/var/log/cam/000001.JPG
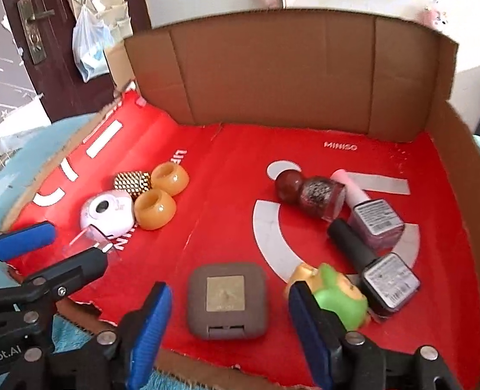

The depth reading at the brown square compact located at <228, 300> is 14.3 centimeters.
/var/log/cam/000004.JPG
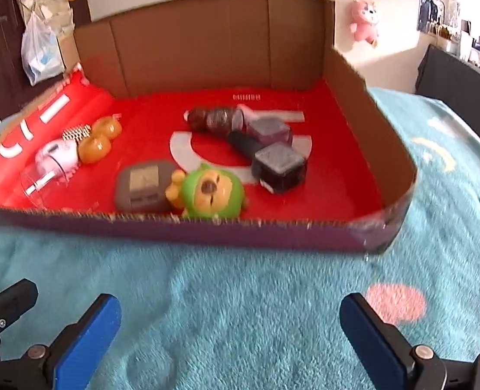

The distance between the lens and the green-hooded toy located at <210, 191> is 15.7 centimeters.
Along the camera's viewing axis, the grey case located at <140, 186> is 18.3 centimeters out.
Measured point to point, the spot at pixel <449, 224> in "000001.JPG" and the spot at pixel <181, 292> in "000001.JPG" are 20.9 centimeters apart.
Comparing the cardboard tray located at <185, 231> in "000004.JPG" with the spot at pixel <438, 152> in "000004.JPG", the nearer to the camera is the cardboard tray located at <185, 231> in "000004.JPG".
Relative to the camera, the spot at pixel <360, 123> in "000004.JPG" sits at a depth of 19.2 centimeters.
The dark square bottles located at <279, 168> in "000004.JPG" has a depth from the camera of 18.8 centimeters.
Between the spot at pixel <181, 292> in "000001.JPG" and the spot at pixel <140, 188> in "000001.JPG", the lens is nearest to the spot at pixel <181, 292> in "000001.JPG".
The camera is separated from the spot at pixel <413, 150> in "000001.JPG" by 24.3 centimeters.
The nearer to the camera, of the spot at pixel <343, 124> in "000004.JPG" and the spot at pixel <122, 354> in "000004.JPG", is the spot at pixel <122, 354> in "000004.JPG".
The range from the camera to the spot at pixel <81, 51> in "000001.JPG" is 74.5 centimeters.
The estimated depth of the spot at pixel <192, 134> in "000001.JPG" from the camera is 32.3 centimeters.
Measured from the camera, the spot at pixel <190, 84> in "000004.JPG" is 34.7 centimeters away.
